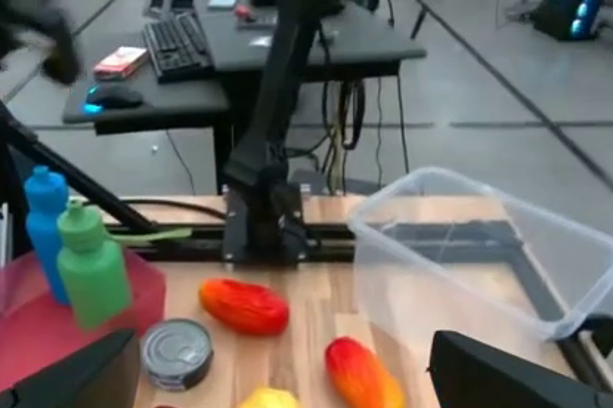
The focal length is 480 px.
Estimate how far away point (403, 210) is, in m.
0.640
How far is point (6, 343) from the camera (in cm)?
62.3
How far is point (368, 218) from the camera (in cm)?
58.1
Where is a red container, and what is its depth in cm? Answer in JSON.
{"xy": [12, 325], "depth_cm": 64.7}
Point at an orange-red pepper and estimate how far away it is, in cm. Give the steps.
Position in the image: (364, 382)
Opposite edges: (345, 400), (385, 368)
Apparent span = sqrt((385 - 345)^2 + (400 - 368)^2) = 51 px
True span ≈ 5.6 cm
Distance = focal length * true span / apparent span = 480 * 5.6 / 51 = 52.7 cm
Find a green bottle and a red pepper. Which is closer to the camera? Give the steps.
Green bottle: pixel (95, 266), depth ≈ 52.4 cm
Red pepper: pixel (244, 306), depth ≈ 60.0 cm
Compare the depths: 52.4 < 60.0
Closer to the camera: green bottle
